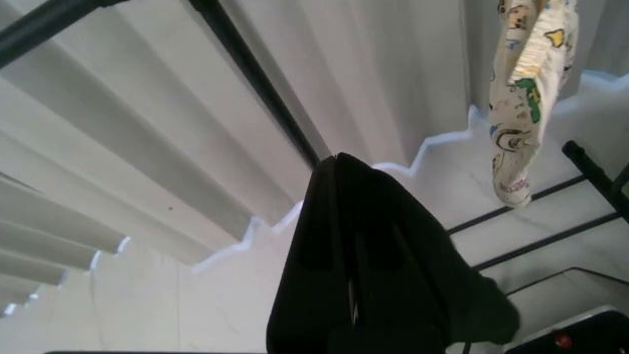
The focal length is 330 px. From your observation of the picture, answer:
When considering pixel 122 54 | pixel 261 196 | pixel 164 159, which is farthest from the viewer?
pixel 261 196

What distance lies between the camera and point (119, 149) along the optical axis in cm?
97.4

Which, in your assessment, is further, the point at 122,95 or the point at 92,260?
the point at 92,260

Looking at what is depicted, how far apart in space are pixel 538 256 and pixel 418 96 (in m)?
0.655

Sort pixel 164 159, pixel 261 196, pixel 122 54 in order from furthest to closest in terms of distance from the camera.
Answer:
pixel 261 196, pixel 164 159, pixel 122 54

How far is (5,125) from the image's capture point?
79.9 centimetres

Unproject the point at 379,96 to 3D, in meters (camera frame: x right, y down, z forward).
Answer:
(0.220, -0.272, 1.107)

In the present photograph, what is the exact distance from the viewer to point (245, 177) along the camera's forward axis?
1.271 metres

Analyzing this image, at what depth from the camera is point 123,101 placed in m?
0.863

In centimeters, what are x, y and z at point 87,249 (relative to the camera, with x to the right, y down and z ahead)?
(-109.9, 35.1, 153.9)

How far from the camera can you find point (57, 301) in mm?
1579

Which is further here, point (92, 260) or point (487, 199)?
point (92, 260)

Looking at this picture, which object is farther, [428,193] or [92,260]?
[92,260]

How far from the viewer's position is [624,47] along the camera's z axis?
109.9 centimetres

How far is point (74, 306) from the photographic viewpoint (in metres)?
1.536

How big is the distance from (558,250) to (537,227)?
3.36 inches

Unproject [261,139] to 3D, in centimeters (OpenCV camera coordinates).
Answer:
(-18.6, -12.8, 112.4)

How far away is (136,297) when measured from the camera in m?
1.453

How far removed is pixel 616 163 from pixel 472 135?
1.418ft

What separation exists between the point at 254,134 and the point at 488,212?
0.846 m

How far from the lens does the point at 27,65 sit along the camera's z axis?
0.697 m

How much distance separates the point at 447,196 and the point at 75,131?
120.2 centimetres

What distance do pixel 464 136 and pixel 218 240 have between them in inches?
42.86
